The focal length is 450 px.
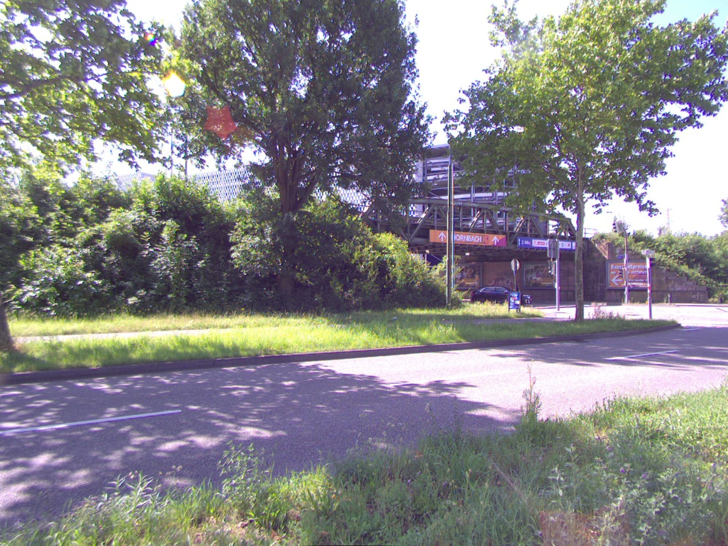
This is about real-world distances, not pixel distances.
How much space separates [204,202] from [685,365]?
72.1 feet

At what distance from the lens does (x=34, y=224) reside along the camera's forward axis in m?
21.0

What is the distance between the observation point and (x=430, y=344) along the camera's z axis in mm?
11441

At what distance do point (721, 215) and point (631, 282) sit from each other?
19.2 metres

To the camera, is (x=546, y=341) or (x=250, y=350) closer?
(x=250, y=350)

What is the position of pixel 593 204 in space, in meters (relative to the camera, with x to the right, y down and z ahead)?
(10.69, -3.08, 21.26)

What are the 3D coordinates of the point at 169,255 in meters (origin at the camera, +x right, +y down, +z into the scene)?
(-9.08, -0.76, 20.60)

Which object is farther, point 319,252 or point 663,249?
point 663,249

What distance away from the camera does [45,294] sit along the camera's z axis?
1666 centimetres

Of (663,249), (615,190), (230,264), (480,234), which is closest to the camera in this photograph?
(615,190)

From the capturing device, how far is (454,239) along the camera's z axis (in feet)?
130

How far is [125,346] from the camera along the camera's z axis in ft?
29.0

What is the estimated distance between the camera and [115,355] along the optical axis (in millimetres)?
8122

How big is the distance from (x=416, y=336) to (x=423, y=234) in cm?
2914

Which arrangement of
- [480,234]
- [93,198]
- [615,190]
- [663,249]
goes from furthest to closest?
[663,249]
[480,234]
[93,198]
[615,190]

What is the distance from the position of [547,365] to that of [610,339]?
5.98 metres

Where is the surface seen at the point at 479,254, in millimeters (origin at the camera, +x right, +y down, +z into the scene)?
(13791, -2173, 54134)

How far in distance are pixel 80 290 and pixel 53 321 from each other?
4.55 meters

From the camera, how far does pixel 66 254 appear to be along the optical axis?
18.5 m

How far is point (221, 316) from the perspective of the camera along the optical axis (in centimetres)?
1735

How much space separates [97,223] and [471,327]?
1704cm

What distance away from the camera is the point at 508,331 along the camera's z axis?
13902 millimetres

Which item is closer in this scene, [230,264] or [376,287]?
[230,264]
